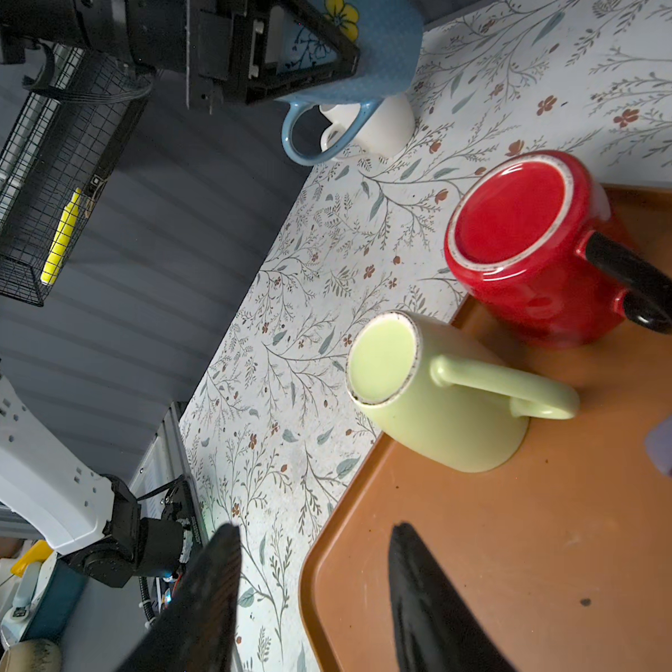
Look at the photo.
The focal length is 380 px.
If the black handle tows the pale green mug located at (430,383) behind it, which way is the pair heading in the image, right or left?
Answer: right
Want the black handle closer to the image centre? Push it from which side, right or left?
Answer: right
In an upside-down mirrored copy of this picture, flipped only top to bottom, which half holds the red mug located at (538,246): left or right?
Answer: right
From the camera's perspective, is 'to the right of the blue mug located at (381,26)' a wrong description of where the red mug located at (538,246) is?
Answer: no
